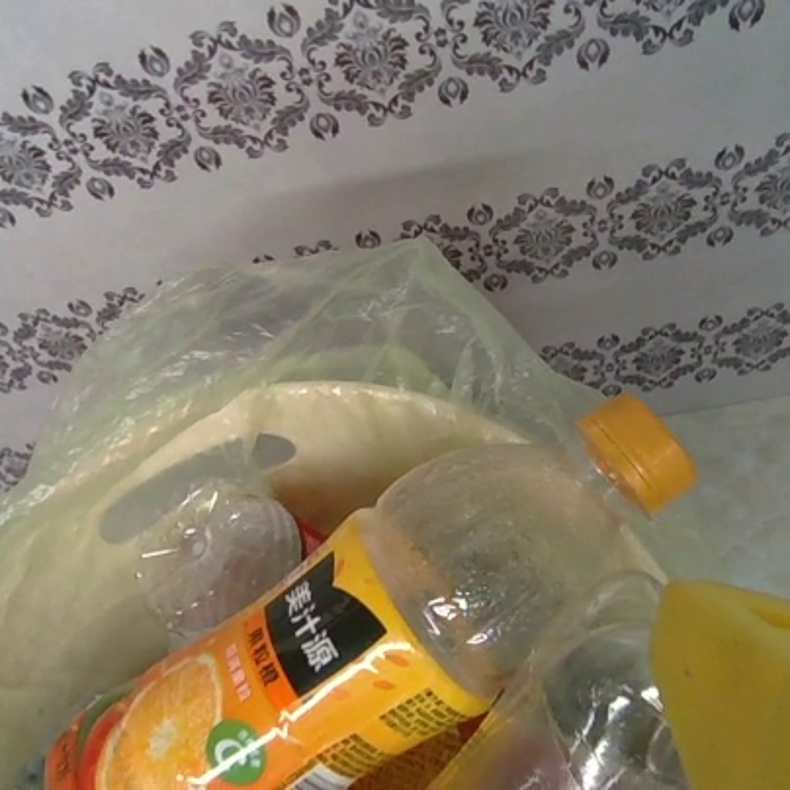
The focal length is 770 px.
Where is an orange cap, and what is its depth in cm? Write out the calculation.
Position in the image: (638, 448)
Edge pixels: (601, 406), (674, 500)
Apparent span = √((674 − 601)² + (500 − 406)²) = 119 px
Real span ≈ 3.1 cm
Depth = focal length × real span ÷ apparent span = 770 × 3.1 ÷ 119 = 20.1 cm
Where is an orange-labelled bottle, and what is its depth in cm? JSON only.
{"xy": [409, 634], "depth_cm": 18.7}
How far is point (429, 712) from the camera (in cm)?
19.2
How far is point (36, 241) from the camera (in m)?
0.419
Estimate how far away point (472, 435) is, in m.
0.264
